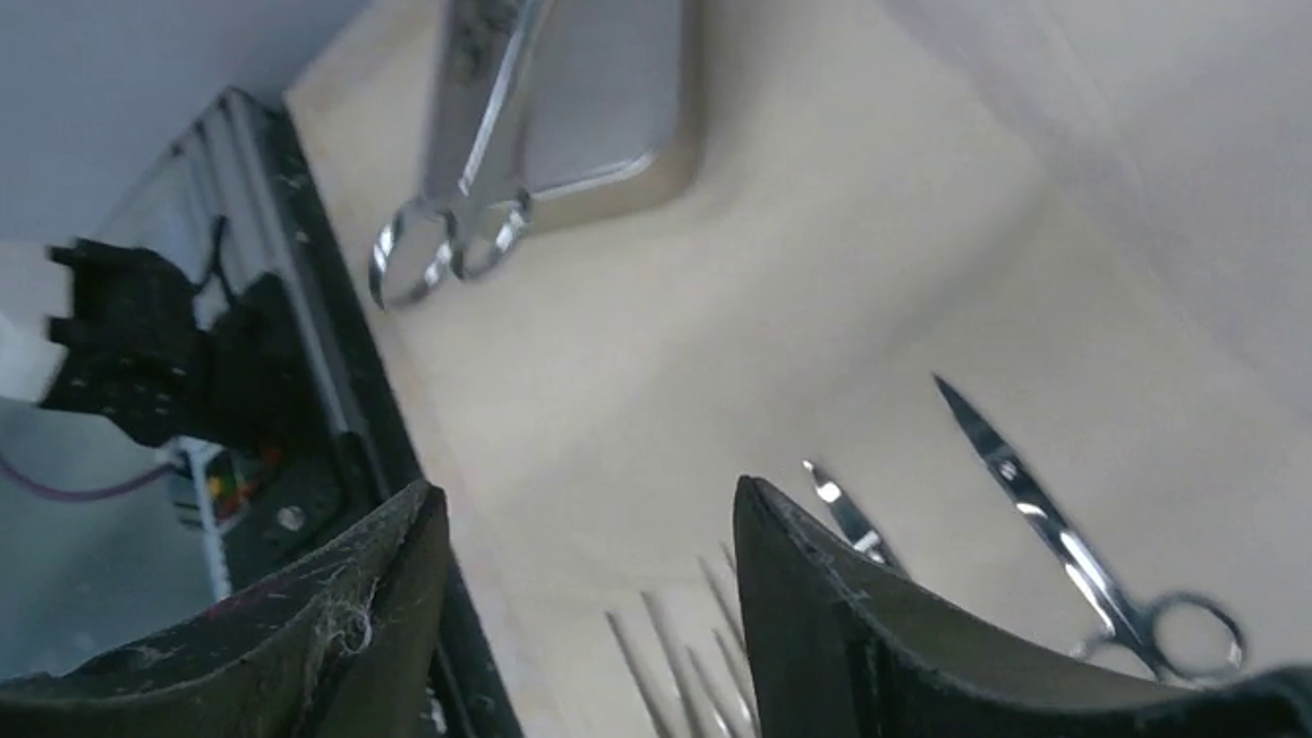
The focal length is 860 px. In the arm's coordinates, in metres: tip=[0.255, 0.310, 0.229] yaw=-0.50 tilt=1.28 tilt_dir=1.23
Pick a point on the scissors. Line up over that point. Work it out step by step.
Scissors: pixel (1131, 618)
Going straight down, the gripper lands at: (861, 610)
Error right in the image ≈ 0.091 m
Error up in the image ≈ -0.007 m
Image right, in the arm's axes = (cos(yaw), sin(yaw)) = (cos(-0.50), sin(-0.50)) = (0.878, -0.479)
Image up, in the arm's axes = (-sin(yaw), cos(yaw)) = (0.479, 0.878)
Move = error right × image right + error up × image up = 0.091 × (0.878, -0.479) + (-0.007) × (0.479, 0.878) = (0.077, -0.050) m
New position = tip + move = (0.255, 0.310) + (0.077, -0.050) = (0.332, 0.260) m
Distance to move = √(0.077² + (-0.050)²) = 0.092 m
Lined up already (within 0.02 m)? 0.092 ≥ 0.02, so no
